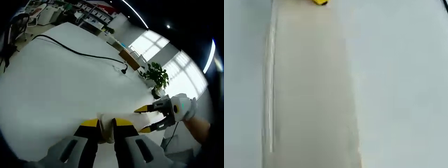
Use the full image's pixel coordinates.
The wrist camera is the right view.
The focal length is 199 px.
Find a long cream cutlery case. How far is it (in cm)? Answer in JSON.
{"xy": [312, 155], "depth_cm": 10.4}
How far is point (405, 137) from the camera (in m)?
0.17
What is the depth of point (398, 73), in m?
0.20
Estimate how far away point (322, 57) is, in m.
0.13
